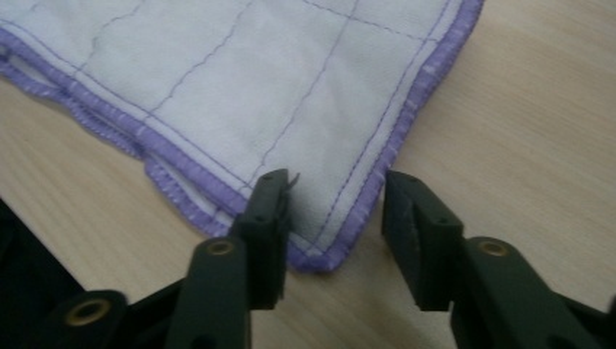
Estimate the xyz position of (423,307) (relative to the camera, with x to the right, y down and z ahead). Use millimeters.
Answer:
(27, 31, 73)

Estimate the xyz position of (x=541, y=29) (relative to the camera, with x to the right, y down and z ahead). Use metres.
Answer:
(0.102, -0.063, 0.137)

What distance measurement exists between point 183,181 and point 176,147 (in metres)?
0.014

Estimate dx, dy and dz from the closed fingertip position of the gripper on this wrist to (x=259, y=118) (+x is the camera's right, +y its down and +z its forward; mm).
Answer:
(-28, -29, 14)

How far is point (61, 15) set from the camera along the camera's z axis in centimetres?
15.1

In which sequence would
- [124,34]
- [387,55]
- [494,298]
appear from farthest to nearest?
[124,34], [387,55], [494,298]

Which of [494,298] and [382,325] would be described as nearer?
[494,298]

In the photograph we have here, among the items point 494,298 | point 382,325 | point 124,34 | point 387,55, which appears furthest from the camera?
point 124,34

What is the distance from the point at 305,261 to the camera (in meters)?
0.105

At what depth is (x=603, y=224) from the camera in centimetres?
10.8

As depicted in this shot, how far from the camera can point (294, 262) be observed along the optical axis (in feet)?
0.347

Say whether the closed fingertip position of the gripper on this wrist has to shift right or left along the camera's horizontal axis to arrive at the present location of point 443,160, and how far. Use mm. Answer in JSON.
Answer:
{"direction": "right", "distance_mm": 42}

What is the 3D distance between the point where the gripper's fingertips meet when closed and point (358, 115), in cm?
3.1

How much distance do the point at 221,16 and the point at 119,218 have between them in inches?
3.88

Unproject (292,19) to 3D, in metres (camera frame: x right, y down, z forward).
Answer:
(-0.006, -0.068, 0.139)

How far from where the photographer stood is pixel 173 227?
0.114 metres

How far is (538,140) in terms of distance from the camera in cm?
11.9

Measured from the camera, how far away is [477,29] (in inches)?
5.46

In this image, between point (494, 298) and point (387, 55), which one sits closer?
point (494, 298)

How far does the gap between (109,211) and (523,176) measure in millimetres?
153

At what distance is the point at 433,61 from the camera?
0.382ft

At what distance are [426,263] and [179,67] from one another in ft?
0.408

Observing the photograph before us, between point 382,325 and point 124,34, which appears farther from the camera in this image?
point 124,34

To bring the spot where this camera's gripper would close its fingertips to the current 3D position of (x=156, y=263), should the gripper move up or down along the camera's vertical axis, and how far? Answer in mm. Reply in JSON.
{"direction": "down", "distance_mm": 25}

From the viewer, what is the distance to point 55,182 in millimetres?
122

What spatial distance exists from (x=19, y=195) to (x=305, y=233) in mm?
113

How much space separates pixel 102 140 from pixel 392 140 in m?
0.115
